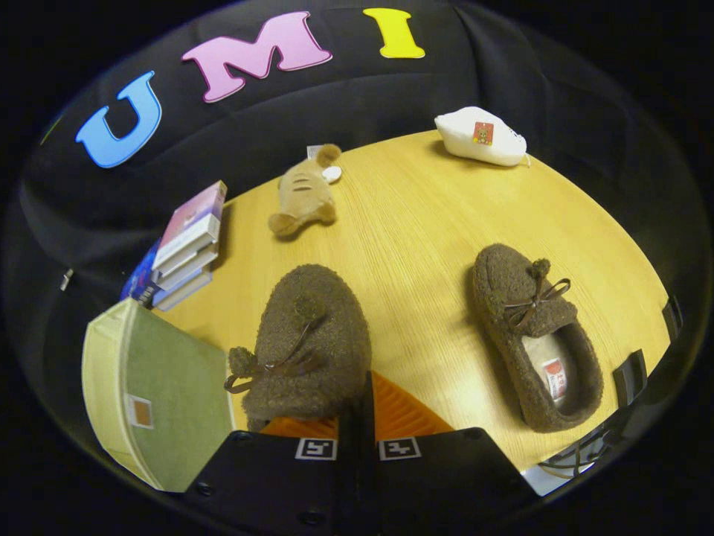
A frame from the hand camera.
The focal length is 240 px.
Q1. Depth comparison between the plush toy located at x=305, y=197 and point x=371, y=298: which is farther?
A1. the plush toy located at x=305, y=197

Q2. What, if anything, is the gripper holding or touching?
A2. A dark brown fuzzy slipper.

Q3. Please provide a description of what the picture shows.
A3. The picture shows a wide-angle view of a light wooden table with a pair of dark brown slippers, a tan plush toy, a white soft item, a stack of books and a green fabric box, with colorful letters on a black cloth behind them.

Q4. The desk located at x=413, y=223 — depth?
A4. 36.7 cm

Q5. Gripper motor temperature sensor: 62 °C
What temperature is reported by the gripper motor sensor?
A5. 62 °C.

